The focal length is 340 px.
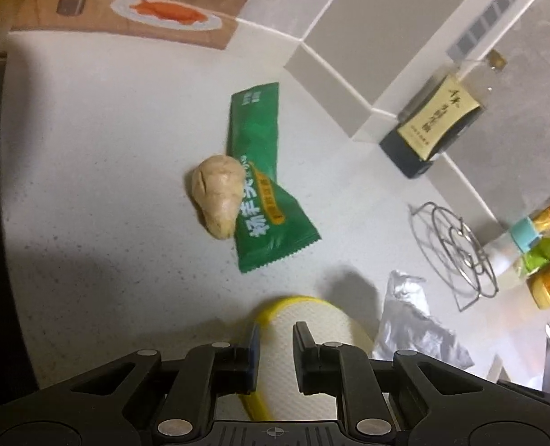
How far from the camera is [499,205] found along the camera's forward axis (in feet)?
1.727

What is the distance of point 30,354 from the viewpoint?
0.120 meters

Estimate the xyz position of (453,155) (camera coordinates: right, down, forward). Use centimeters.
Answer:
(34.2, -13.7, 57.7)

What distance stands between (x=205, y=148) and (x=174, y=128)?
0.111 feet

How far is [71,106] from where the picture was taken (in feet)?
0.771

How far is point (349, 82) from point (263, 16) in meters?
0.175

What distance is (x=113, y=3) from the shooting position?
31.2 centimetres

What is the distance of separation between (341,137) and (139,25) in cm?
32.8

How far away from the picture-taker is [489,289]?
46.7cm

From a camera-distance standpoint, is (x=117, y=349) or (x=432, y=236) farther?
(x=432, y=236)

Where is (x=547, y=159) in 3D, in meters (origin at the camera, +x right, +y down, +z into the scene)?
(0.484, -0.126, 0.450)

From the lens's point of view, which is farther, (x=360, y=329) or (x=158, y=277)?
(x=360, y=329)

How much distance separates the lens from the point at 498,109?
49.8 cm

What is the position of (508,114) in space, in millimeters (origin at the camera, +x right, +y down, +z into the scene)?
(425, -208, 487)

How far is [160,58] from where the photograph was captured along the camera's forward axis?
36.2cm

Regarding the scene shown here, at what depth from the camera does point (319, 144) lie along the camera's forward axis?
42.9 centimetres

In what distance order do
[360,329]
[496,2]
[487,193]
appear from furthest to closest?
[487,193], [496,2], [360,329]

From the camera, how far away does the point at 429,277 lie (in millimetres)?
366

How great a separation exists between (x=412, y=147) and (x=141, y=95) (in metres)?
0.418

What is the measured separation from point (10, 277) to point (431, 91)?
22.72 inches

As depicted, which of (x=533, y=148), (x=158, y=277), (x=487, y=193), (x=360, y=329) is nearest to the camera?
(x=158, y=277)

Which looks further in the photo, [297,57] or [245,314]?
[297,57]

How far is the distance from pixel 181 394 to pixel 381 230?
0.335 m
